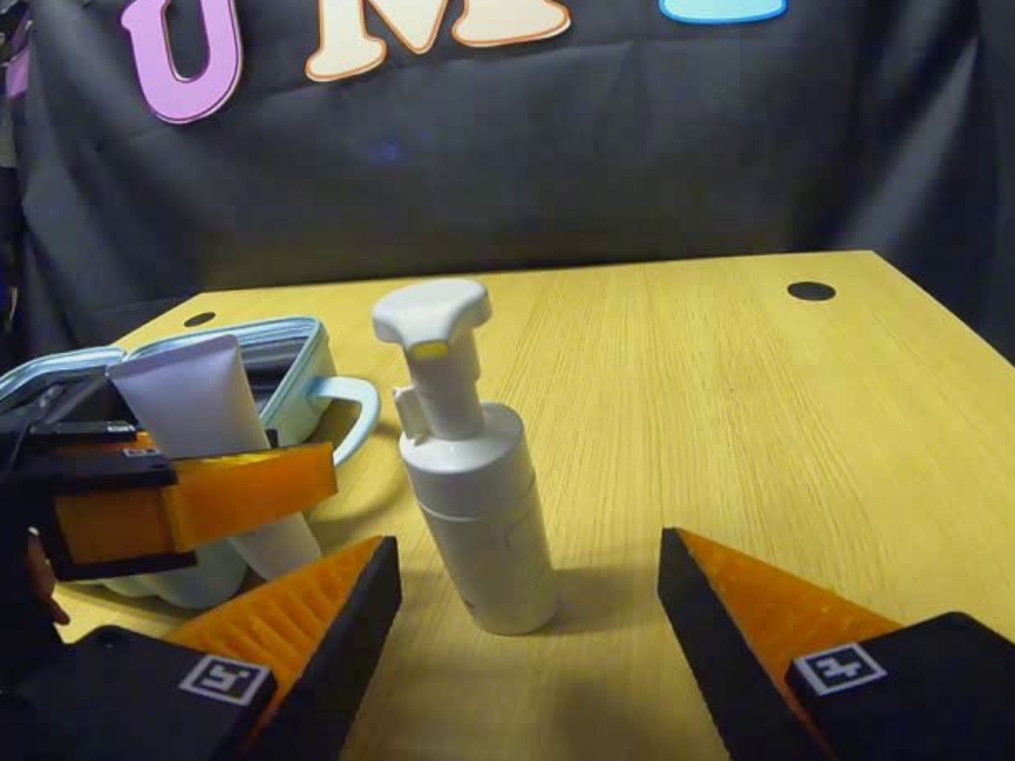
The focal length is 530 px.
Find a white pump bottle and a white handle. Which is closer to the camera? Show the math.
White pump bottle: at (465, 436), depth ≈ 16.8 cm
White handle: at (332, 387), depth ≈ 39.5 cm
Compare the depths: 16.8 < 39.5
Answer: white pump bottle
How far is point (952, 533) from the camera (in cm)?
19.8
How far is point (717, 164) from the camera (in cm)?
62.4
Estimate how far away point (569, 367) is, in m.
0.46
